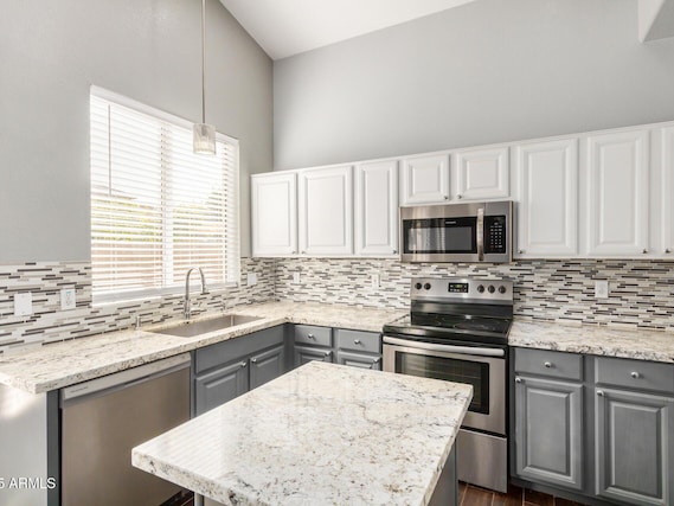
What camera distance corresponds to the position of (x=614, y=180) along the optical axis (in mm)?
2305

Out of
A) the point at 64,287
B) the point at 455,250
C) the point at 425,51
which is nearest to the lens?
the point at 64,287

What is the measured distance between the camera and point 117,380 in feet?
6.31

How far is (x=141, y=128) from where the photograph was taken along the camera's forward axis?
277cm

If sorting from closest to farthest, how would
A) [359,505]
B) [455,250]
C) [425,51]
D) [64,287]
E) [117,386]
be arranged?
[359,505] < [117,386] < [64,287] < [455,250] < [425,51]

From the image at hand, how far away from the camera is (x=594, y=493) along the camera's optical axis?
7.01 feet

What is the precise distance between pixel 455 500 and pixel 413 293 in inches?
74.5

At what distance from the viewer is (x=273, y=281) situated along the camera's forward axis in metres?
4.00

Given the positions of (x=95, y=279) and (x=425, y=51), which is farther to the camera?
(x=425, y=51)

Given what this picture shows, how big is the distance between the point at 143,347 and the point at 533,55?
326 centimetres

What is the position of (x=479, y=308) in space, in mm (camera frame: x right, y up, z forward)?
(1072, -418, 2932)

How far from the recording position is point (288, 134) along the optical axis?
394cm

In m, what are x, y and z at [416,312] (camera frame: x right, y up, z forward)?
(0.64, -0.48, 3.17)

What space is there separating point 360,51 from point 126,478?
3.54 meters

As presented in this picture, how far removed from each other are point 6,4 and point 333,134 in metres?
2.31

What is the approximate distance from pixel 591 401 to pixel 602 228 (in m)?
1.01

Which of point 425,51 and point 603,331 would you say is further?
point 425,51

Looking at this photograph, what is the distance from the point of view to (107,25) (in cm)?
251

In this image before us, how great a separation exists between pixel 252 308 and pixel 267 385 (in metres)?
2.10

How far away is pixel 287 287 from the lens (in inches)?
156

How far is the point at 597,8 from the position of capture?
266 cm

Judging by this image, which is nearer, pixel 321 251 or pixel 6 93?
pixel 6 93

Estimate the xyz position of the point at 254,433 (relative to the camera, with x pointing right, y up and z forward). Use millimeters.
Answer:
(-229, -501, 1109)
